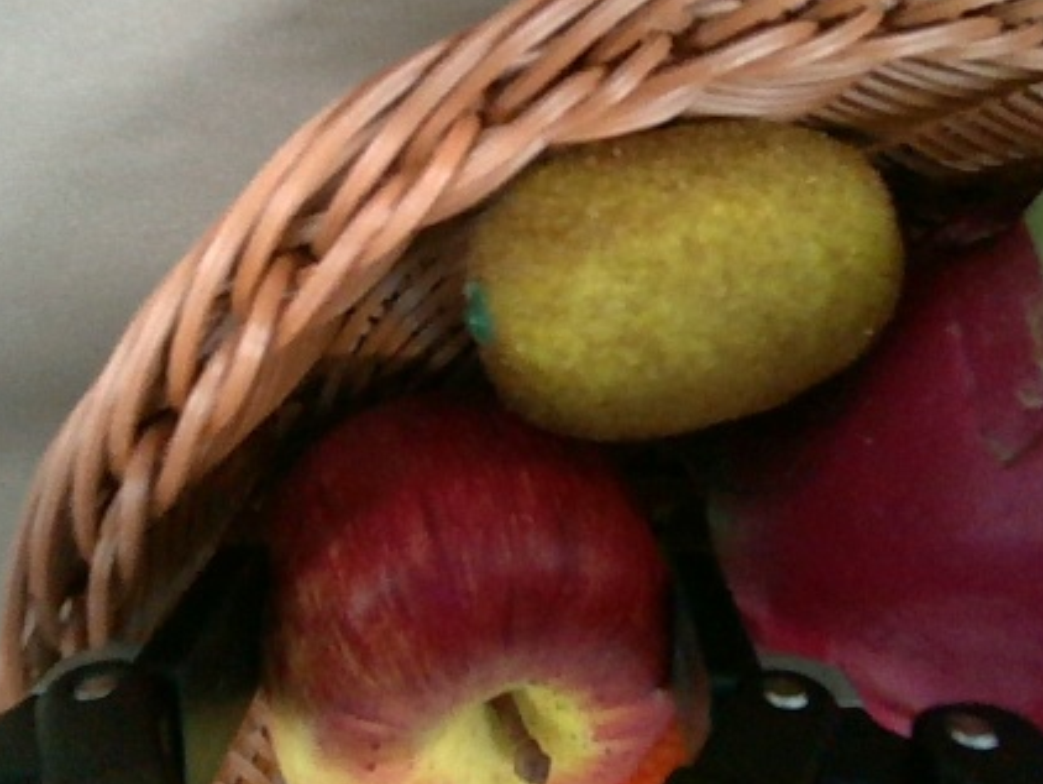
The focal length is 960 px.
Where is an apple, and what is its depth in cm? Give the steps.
Position in the image: (473, 639)
Edge pixels: (273, 620), (668, 620)
Span in the image = 668 - 273 = 395 px
Physical span: about 5.8 cm
Depth = focal length * physical span / span in the image = 960 * 5.8 / 395 = 14.1 cm
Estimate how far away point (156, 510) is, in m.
0.121
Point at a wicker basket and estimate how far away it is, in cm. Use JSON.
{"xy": [967, 50], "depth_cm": 12.9}
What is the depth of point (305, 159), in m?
0.110
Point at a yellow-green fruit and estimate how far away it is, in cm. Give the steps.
Position in the image: (675, 278)
Edge pixels: (470, 325), (899, 228)
Span in the image = sqrt((899 - 470)^2 + (325 - 228)^2) = 440 px
Physical span: about 6.4 cm
Depth = focal length * physical span / span in the image = 960 * 6.4 / 440 = 14.0 cm
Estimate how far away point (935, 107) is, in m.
0.149
